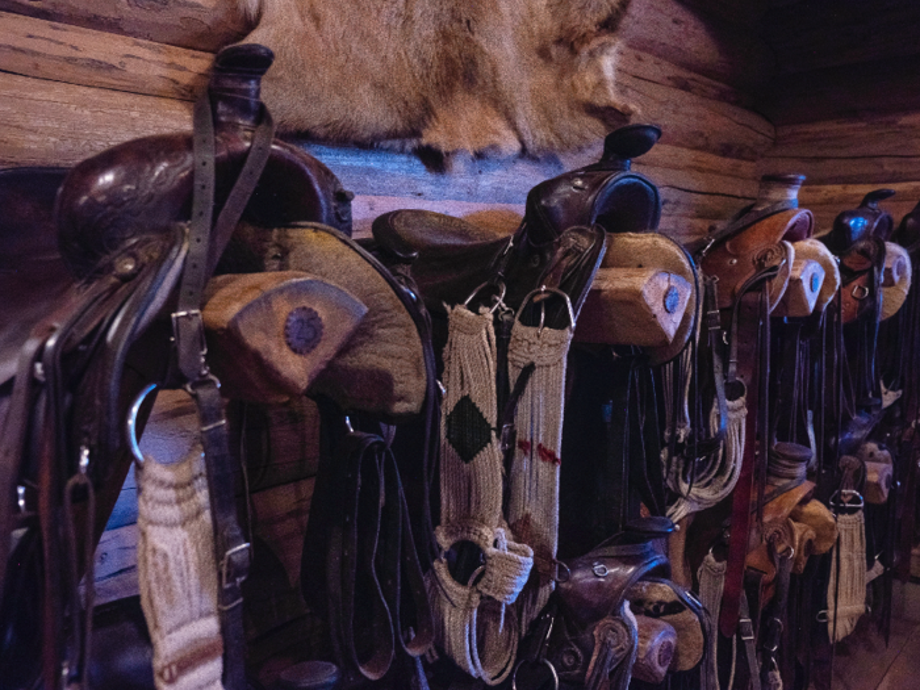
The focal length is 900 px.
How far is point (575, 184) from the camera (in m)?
1.31
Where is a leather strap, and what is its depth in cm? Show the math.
Pixel: (753, 443)
Endpoints: (730, 635), (764, 270)
Span in pixels = √((764 − 730)² + (635 − 270)²) = 367 px
Real span ≈ 71.3 cm
Distance = focal length × real span ÷ span in pixels = 900 × 71.3 ÷ 367 = 174.9 cm
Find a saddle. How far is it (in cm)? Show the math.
Pixel: (547, 241)
Endpoints: (384, 262), (657, 225)
Span in pixels = √((657 − 384)² + (262 − 225)²) = 275 px
Real span ≈ 41.1 cm
Distance = focal length × real span ÷ span in pixels = 900 × 41.1 ÷ 275 = 134.5 cm
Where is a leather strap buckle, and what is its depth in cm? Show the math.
Pixel: (188, 335)
Endpoints: (185, 310), (196, 377)
Span in pixels = √((196 − 185)² + (377 − 310)²) = 68 px
Real span ≈ 7.0 cm
Distance = focal length × real span ÷ span in pixels = 900 × 7.0 ÷ 68 = 92.6 cm
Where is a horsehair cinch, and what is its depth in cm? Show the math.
Pixel: (476, 510)
Endpoints: (465, 308), (489, 684)
Span in pixels = √((489 − 465)² + (684 − 308)²) = 377 px
Real span ≈ 52.5 cm
Distance = focal length × real span ÷ span in pixels = 900 × 52.5 ÷ 377 = 125.3 cm
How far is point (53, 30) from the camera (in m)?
1.26
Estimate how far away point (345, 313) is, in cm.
98.7
